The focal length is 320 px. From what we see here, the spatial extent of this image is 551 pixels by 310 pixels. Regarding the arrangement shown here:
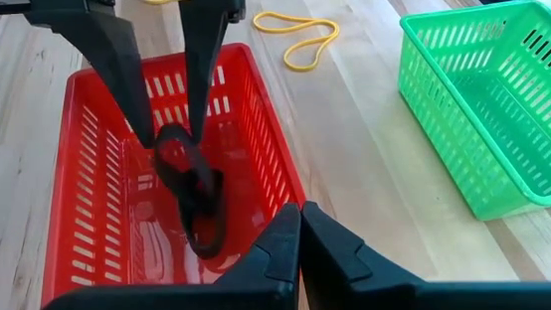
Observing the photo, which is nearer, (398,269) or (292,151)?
(398,269)

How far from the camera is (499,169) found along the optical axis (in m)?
0.169

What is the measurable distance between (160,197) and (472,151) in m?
0.194

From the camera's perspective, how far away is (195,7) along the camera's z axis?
0.464 ft

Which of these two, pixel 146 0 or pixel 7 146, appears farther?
pixel 146 0

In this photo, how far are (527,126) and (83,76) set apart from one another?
0.312 metres

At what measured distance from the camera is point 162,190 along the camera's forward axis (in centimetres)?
21.3

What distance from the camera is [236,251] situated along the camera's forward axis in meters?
0.191

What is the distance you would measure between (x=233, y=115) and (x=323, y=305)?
186 mm

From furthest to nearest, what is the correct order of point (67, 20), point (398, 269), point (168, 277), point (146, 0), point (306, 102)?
point (146, 0)
point (306, 102)
point (168, 277)
point (67, 20)
point (398, 269)

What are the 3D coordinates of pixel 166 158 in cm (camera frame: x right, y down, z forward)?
(-6.5, 0.2, 19.2)

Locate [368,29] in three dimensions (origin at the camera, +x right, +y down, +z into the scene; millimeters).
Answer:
(90, -122, 318)

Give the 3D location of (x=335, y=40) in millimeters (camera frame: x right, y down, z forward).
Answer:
(57, -109, 309)

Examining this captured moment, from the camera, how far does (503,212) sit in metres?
0.181

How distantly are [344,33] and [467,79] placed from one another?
117 mm

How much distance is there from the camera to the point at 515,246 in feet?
0.641

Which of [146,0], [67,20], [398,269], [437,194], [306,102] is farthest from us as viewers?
[146,0]

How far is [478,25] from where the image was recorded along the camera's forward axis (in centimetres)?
24.6

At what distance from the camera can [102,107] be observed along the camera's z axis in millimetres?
209

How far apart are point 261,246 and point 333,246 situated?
0.016 m

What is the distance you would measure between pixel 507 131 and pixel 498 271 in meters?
0.112

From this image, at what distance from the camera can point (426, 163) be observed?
22.9 cm

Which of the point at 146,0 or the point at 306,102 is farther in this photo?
the point at 146,0
